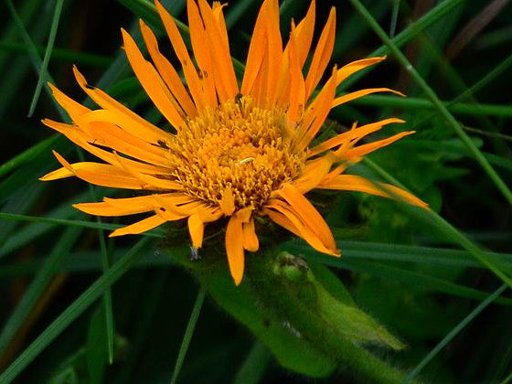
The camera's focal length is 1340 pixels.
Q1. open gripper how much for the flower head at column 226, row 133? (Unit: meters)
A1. ~0.060 meters

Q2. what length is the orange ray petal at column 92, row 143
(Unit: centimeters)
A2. ~2.3 centimeters

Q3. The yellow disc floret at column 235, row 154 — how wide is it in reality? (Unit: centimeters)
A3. ~2.2 centimeters

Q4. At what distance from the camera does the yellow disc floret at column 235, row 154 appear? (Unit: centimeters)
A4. ~22.9 centimeters

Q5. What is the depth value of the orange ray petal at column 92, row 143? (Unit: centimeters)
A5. ~22.8 centimeters

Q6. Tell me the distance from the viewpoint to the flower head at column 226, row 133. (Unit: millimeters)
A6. ~234 millimeters

